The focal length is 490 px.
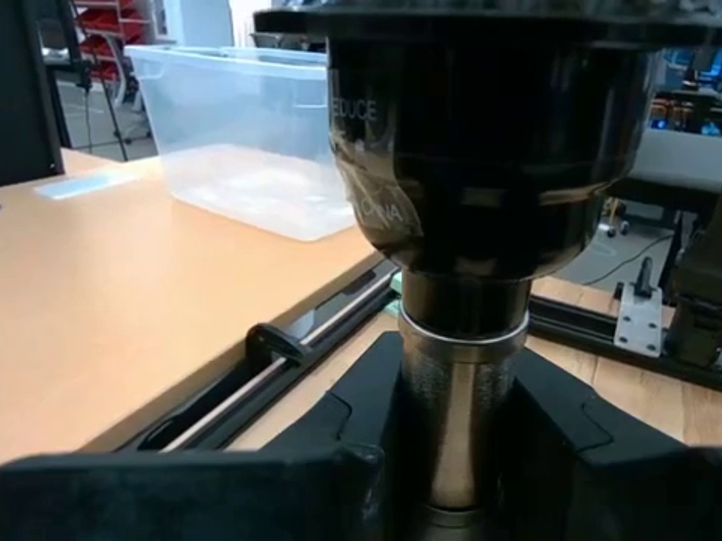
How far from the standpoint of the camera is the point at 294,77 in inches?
18.90

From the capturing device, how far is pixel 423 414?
8.2cm

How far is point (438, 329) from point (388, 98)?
0.116ft

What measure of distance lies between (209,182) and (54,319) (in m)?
0.26

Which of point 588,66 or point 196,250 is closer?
point 588,66

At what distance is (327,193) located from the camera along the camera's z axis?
1.766ft

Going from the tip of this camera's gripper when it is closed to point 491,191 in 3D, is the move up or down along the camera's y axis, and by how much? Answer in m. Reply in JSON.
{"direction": "up", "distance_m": 0.030}

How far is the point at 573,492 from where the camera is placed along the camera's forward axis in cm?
6.3

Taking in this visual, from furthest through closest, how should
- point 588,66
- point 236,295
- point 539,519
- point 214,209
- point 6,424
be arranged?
point 214,209, point 236,295, point 6,424, point 539,519, point 588,66

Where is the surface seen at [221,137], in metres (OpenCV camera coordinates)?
(-0.159, -0.153, 0.580)

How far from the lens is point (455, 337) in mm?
75

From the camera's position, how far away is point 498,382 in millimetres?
79

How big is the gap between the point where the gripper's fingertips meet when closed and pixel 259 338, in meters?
0.34

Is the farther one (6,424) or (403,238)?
(6,424)

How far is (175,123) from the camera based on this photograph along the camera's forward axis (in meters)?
0.61

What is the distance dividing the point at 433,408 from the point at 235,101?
521 mm

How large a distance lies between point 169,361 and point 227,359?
4.4 cm

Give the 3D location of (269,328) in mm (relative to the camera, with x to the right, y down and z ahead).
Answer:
(-77, 50, 429)

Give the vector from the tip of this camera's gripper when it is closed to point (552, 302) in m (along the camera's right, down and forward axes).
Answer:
(0.201, 0.017, 0.437)

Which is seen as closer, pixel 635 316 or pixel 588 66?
pixel 588 66

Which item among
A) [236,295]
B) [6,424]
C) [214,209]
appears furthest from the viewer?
[214,209]

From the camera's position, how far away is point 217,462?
0.04 meters

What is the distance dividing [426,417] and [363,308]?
434 mm

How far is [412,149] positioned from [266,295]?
43.8 cm

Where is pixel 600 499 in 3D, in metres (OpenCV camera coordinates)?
(0.029, 0.028, 0.056)

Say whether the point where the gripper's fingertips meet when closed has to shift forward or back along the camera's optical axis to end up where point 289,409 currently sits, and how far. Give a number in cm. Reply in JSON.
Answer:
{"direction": "forward", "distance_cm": 29.2}

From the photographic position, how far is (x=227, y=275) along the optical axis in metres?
0.52
